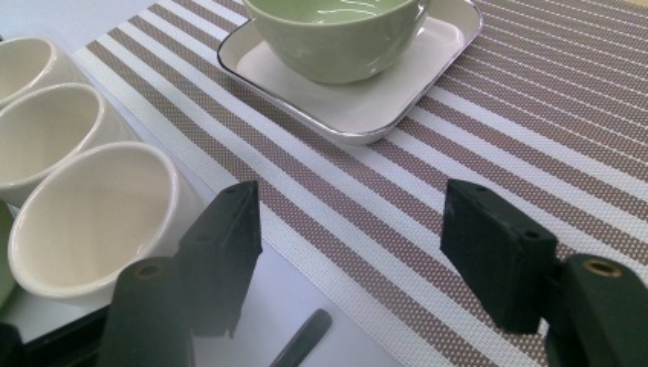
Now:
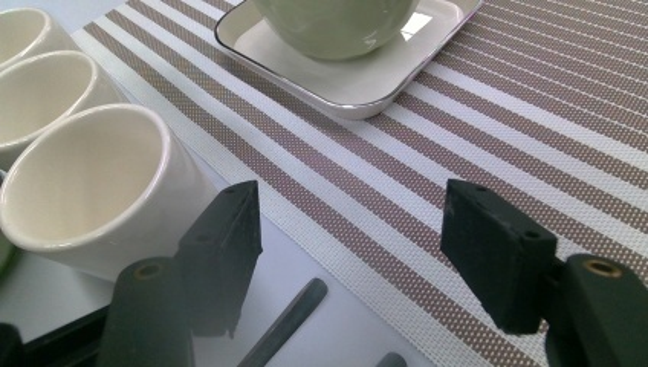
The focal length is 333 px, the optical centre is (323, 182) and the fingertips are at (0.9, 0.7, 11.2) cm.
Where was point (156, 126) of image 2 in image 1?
[163, 164]
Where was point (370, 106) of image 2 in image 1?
[373, 134]
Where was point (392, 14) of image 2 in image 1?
[394, 41]
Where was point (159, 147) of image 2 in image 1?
[168, 187]
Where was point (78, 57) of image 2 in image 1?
[85, 89]
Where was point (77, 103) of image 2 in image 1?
[86, 139]
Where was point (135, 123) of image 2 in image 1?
[143, 162]
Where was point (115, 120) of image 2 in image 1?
[123, 158]
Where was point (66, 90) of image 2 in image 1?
[73, 124]
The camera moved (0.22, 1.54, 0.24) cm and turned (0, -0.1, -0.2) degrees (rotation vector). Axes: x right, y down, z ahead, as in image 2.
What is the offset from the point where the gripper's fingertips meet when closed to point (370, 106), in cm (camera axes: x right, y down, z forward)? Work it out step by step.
Match in image 1: (373, 134)
Lens distortion: small
With the camera's turn undone = (373, 134) rotated by (0, 0.1, 0.2) degrees = (374, 134)
Shift in y = 134 - 106 = 28 px
Pixels from centre = 134 - 182 = -48 px
Depth = (focal length * move down - pixels from centre * move ahead) / shift = (333 * 1.54 - (-48) * 0.24) / 28 = (512.82 - (-11.52)) / 28 = 524.34 / 28 = 18.7 cm
Right of the camera = (x - centre x) * depth / focal length = (370 - 323) * 18.7 / 333 = 2.6 cm
Down from the camera = (y - centre y) * depth / focal length = (106 - 182) * 18.7 / 333 = -4.3 cm
Offset = (right, down, depth) - fingertips = (2.6, -4.3, 18.7) - (0.9, 0.7, 11.2) = (1.7, -5.0, 7.5) cm
Between the fingers? no
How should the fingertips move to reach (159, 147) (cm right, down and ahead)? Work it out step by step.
Match in image 1: (168, 187)
Lens distortion: small
With the camera's turn undone = (168, 187) rotated by (0, 0.1, 0.2) degrees = (169, 186)
Shift in y = 186 - 147 = 39 px
Pixels from centre = 186 - 182 = 4 px
Depth = (focal length * move down - pixels from centre * move ahead) / shift = (333 * 1.54 - 4 * 0.24) / 39 = (512.82 - 0.96) / 39 = 511.86 / 39 = 13.1 cm
Right of the camera = (x - centre x) * depth / focal length = (159 - 323) * 13.1 / 333 = -6.5 cm
Down from the camera = (y - centre y) * depth / focal length = (147 - 182) * 13.1 / 333 = -1.4 cm
Offset = (right, down, depth) - fingertips = (-6.5, -1.4, 13.1) - (0.9, 0.7, 11.2) = (-7.4, -2.1, 1.9) cm
Between the fingers? no
